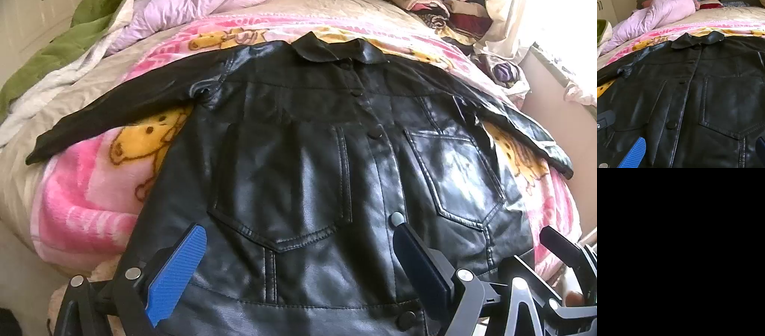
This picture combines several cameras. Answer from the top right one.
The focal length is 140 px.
The distance from the camera to the jacket at x=712, y=79 comes out to 29.8 cm.
The estimated distance from the jacket at x=712, y=79 to the point at x=657, y=157 is 19.9 cm.
Looking at the point at x=764, y=122 and the point at x=660, y=29, the one further back is the point at x=660, y=29.
Straight-line distance, the point at x=764, y=122 to the point at x=725, y=7: 177.6 cm.
